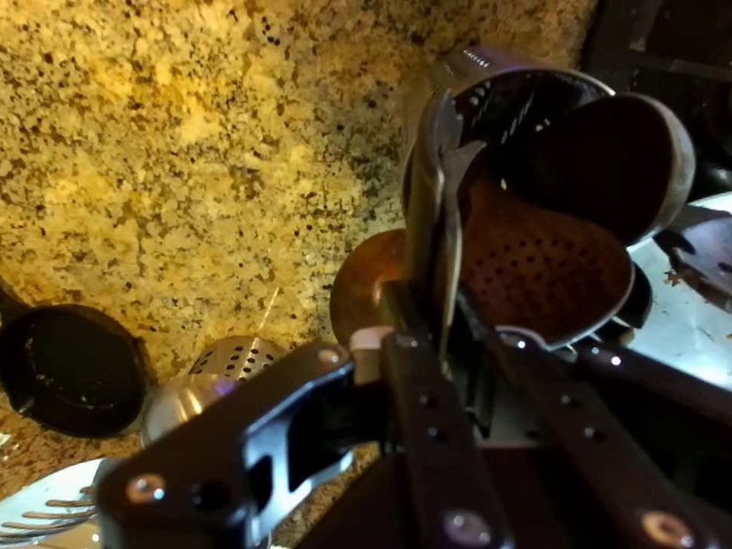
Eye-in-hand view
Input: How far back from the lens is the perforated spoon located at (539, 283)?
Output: 23.9 centimetres from the camera.
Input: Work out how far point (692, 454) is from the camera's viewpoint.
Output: Looks like 10.9 centimetres.
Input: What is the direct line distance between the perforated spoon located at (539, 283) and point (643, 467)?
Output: Roughly 16.2 centimetres in a straight line.
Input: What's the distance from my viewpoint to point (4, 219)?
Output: It's about 50.8 centimetres away.
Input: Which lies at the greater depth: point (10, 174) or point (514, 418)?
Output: The more distant is point (10, 174).
